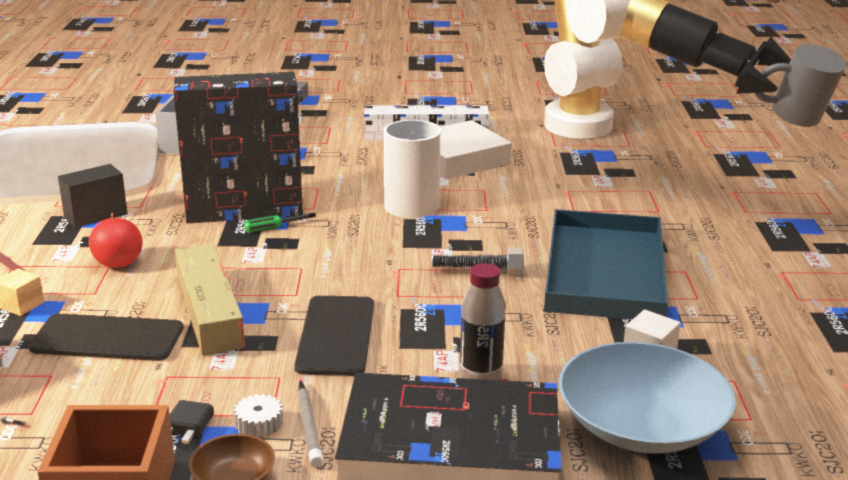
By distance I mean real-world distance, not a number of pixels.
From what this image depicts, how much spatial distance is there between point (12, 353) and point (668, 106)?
1.19 meters

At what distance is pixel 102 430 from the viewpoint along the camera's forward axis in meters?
1.02

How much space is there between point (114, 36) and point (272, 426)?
55.35 inches

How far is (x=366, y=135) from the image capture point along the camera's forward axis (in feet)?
5.77

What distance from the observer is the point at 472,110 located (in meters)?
1.76

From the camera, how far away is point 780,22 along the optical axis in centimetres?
240.0

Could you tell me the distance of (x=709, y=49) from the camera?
4.680 ft

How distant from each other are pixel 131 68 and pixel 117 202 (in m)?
0.65

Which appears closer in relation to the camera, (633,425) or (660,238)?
(633,425)

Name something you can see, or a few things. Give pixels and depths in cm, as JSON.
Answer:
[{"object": "marker", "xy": [309, 426], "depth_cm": 107.2}, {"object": "phone", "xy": [335, 336], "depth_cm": 122.6}]

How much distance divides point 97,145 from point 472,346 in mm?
857

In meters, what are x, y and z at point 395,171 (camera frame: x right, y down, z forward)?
(-0.039, -0.093, 1.491)

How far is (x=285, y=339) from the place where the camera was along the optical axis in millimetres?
1235

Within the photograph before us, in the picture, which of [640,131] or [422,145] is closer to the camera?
[422,145]

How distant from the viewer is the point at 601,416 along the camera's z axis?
1.10 meters

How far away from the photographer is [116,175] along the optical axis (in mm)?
1482

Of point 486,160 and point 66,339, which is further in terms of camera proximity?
point 486,160

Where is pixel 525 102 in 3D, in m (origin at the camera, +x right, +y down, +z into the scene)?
(0.178, -0.242, 1.931)
